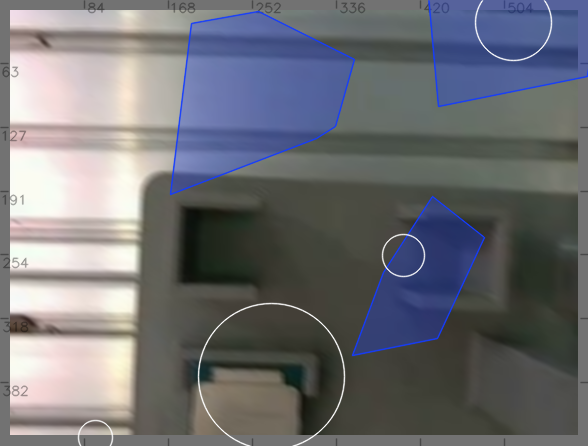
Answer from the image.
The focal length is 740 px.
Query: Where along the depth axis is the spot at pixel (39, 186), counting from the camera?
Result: 30.5 cm
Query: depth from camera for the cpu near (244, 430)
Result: 29.3 cm
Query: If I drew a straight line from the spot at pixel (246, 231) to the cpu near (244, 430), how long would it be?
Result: 8.1 cm
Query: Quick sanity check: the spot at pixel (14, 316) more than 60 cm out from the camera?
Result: no
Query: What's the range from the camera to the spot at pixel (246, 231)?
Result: 30.7 cm
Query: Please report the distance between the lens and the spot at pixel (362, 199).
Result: 31.1 cm
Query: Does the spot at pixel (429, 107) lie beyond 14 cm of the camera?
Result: yes
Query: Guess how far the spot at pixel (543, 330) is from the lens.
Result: 32.0 cm
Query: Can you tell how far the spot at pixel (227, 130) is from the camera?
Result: 31.2 cm
